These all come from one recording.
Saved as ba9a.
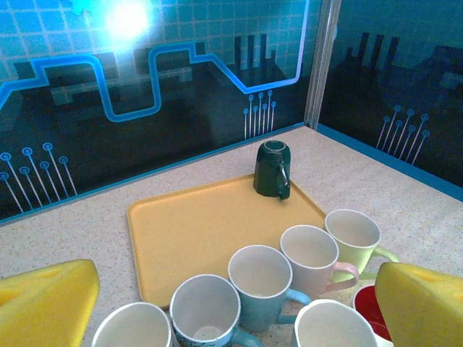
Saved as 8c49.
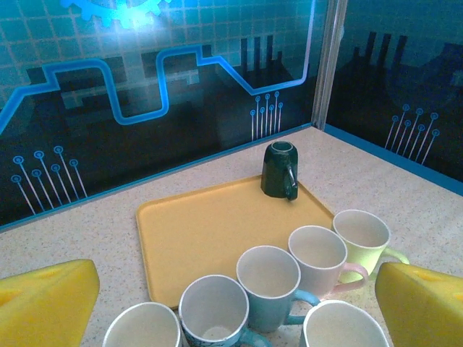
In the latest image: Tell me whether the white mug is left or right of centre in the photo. left
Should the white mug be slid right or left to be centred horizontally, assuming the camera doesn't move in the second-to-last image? left
